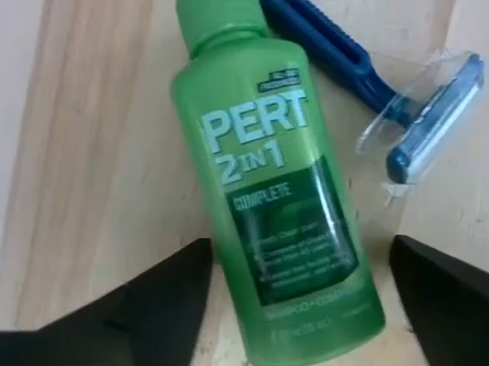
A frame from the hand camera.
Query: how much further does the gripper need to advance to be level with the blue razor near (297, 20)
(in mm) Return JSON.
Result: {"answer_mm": 15}
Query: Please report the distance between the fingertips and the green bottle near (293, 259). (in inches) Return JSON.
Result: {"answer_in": 1.2}
